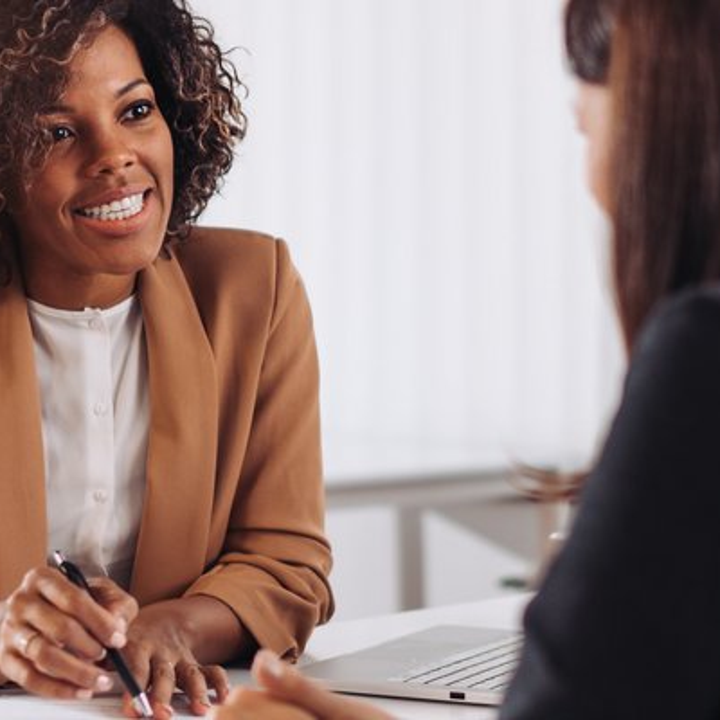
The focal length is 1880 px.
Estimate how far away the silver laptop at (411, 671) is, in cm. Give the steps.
Opposite edges: (301, 665), (508, 682)
True span ≈ 16.6 cm
Apparent span = √((508 - 301)² + (682 - 665)²) = 208 px
Depth = focal length · true span / apparent span = 1880 · 16.6 / 208 = 150.0 cm
